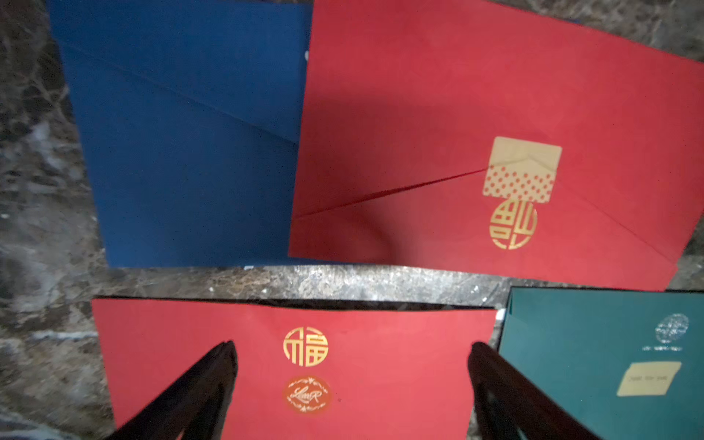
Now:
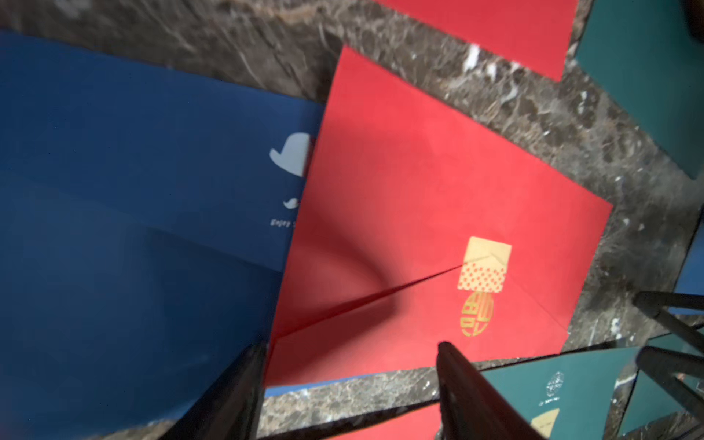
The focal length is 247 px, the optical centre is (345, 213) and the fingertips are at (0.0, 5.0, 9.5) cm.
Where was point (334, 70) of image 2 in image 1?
out of view
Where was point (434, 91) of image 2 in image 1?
out of view
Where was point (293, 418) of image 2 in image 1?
[344, 290]
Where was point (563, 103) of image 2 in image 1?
out of view
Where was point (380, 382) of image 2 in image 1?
[421, 277]
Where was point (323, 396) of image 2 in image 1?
[367, 276]
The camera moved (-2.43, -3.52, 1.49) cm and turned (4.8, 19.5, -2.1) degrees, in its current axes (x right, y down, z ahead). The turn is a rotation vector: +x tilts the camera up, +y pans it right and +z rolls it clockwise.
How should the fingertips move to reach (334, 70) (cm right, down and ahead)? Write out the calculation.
Match in image 1: out of view, so can't triangulate
Depth by eye ≈ 8.8 cm
Right of the camera ≈ -0.4 cm
Down from the camera ≈ -4.8 cm
Offset = (right, down, depth) − fingertips = (-0.4, -4.8, 8.8) − (0.0, 5.0, 9.5) = (-0.4, -9.8, -0.7) cm
Between the fingers? no
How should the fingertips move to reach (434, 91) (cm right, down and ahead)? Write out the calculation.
Match in image 1: out of view, so can't triangulate
Depth by eye ≈ 10.5 cm
Right of the camera ≈ 3.8 cm
Down from the camera ≈ -4.9 cm
Offset = (right, down, depth) − fingertips = (3.8, -4.9, 10.5) − (0.0, 5.0, 9.5) = (3.8, -9.9, 1.0) cm
Between the fingers? no
